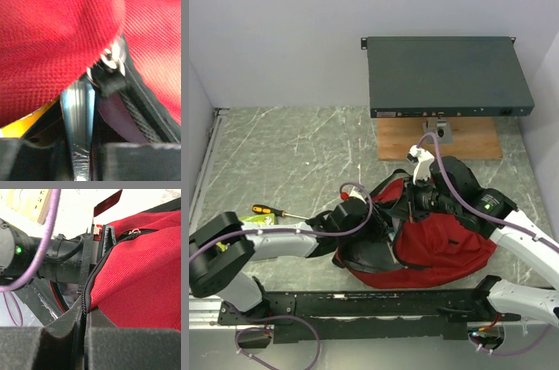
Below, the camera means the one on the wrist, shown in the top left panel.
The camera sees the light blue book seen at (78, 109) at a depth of 0.09 m.
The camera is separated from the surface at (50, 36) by 0.10 m.
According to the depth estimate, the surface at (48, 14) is 0.10 m from the camera.
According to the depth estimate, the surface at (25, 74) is 0.08 m from the camera.
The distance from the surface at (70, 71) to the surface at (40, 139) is 0.04 m.
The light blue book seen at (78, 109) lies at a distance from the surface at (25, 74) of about 0.03 m.
